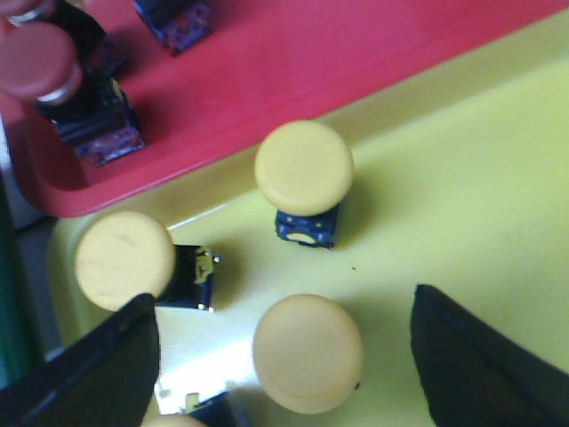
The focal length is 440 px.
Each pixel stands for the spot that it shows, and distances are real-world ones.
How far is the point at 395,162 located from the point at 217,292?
12.1cm

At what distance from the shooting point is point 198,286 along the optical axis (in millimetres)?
202

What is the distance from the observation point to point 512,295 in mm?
217

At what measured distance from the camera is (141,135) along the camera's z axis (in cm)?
25.7

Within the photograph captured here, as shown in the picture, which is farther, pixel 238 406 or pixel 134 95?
pixel 134 95

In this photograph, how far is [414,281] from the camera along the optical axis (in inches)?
8.82

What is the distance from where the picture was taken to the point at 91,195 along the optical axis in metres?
0.225

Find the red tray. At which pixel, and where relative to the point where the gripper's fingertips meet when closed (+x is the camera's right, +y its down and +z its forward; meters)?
(293, 62), offset (0.005, -0.118, 0.153)

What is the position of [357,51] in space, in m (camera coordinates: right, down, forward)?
(0.046, -0.092, 0.267)

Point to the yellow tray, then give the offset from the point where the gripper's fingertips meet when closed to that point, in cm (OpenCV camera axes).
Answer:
(480, 178), offset (10.4, -4.5, 12.0)

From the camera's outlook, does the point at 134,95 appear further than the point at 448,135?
Yes

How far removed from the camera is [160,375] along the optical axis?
225mm

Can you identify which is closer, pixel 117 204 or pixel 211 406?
pixel 211 406

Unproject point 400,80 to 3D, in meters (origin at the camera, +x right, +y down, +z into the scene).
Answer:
(0.061, -0.062, 0.224)

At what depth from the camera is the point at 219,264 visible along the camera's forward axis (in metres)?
0.238

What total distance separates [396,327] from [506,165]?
10.5 cm

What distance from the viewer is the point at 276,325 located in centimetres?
15.4

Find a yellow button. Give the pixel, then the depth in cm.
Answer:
[307,353], 15.0 cm

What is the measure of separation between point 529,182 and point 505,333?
3.12 inches

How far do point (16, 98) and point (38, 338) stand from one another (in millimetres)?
104
